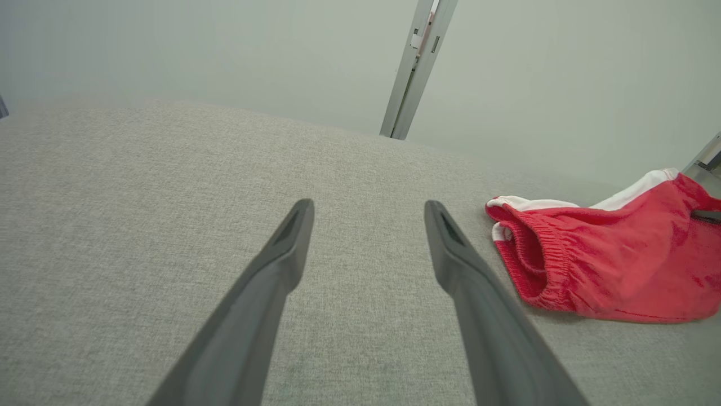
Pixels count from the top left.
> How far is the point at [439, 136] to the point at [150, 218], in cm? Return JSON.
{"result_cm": 69.7}
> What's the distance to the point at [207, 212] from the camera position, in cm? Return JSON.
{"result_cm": 21.6}
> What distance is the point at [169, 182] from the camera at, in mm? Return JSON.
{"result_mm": 233}
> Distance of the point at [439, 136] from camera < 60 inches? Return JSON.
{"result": true}
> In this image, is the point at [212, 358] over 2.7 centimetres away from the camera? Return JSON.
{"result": true}
